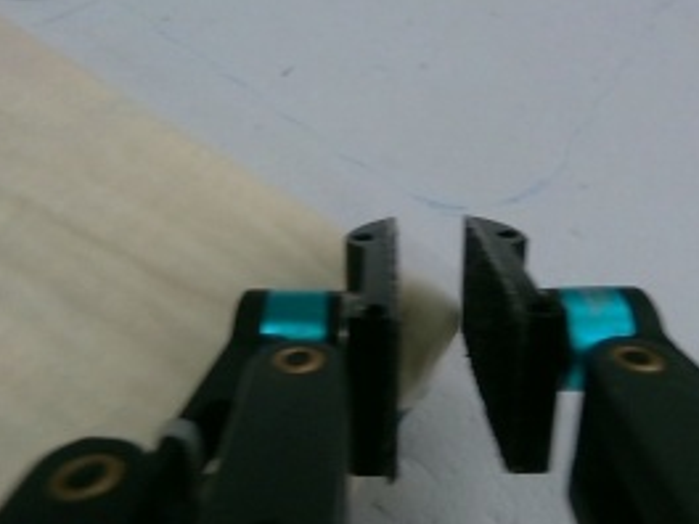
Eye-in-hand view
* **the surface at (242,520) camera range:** 4.7 cm
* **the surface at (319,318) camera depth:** 7.8 cm
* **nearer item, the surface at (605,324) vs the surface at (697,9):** the surface at (605,324)
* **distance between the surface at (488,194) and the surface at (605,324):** 7.7 cm
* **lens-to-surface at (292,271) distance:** 10.9 cm
